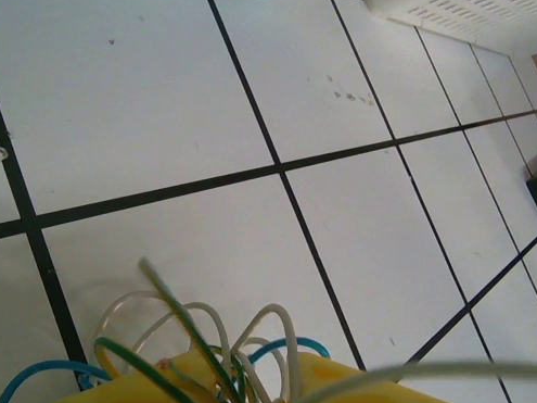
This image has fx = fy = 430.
which way would the white basket at x=507, y=2 have to go, left or right, to be in the middle of the frame horizontally? left
Does a forward move of 0.1 m take the gripper's fingertips past the white basket at x=507, y=2? no
